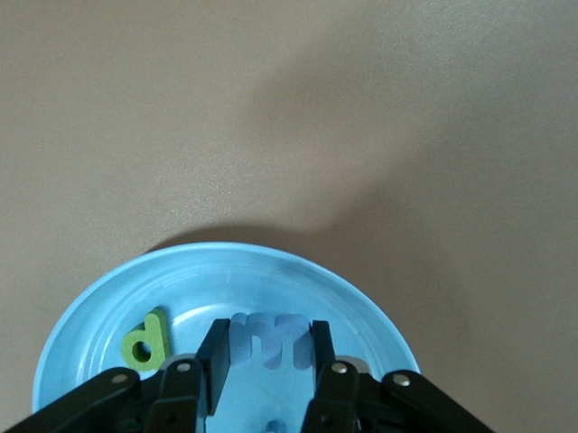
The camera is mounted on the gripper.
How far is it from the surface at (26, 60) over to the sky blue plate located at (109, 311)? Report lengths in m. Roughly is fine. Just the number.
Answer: 0.13
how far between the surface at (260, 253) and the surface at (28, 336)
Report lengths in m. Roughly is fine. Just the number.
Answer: 0.15
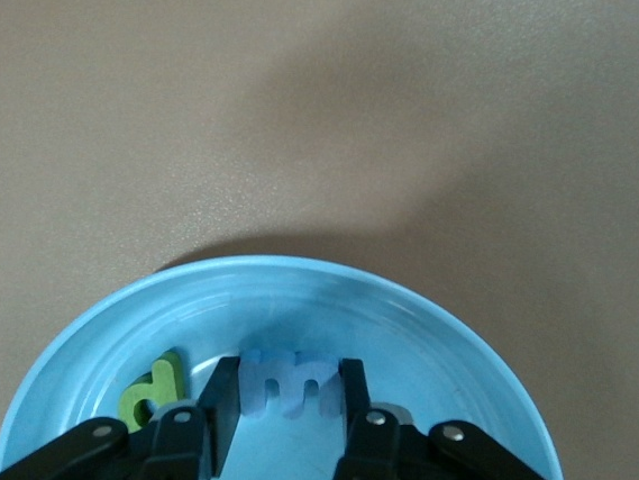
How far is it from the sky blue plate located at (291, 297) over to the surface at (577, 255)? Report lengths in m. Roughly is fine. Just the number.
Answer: 0.10
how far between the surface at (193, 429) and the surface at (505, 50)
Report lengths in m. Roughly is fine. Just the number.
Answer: 0.15
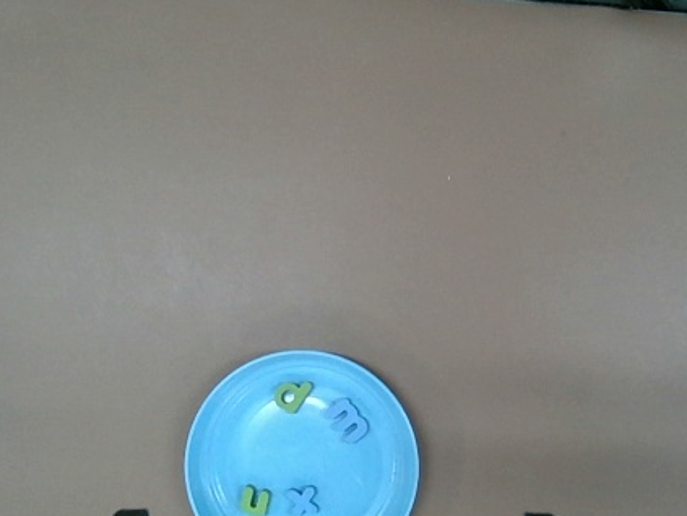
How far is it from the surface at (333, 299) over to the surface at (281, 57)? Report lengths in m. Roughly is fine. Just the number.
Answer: 0.22
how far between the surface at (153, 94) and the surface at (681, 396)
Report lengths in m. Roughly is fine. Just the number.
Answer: 0.55
